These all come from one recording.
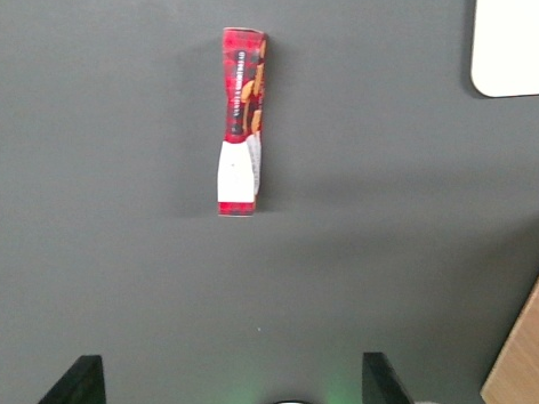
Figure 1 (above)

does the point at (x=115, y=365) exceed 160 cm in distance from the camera Nope.
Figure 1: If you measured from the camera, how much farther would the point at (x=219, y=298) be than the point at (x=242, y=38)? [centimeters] 17.9 cm.
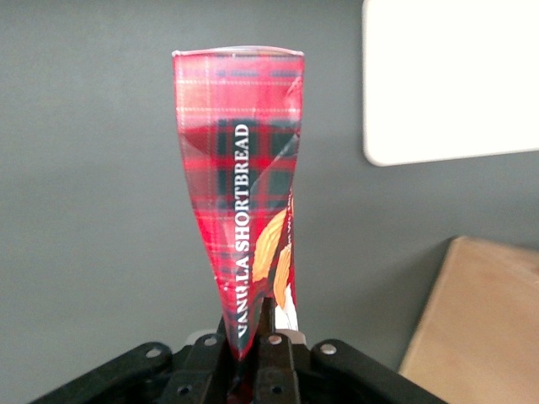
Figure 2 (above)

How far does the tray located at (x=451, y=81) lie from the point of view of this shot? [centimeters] 49.0 cm.
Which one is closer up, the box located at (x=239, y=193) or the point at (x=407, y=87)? The box located at (x=239, y=193).
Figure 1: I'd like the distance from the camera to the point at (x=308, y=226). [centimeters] 62.0 cm.
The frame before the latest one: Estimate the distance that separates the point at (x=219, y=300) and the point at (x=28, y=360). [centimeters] 32.1 cm.
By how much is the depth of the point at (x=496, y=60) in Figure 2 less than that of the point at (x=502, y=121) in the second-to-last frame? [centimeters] 9.2 cm.
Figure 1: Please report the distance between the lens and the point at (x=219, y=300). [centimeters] 64.9 cm.
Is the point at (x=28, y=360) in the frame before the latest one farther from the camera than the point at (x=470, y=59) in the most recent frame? Yep.
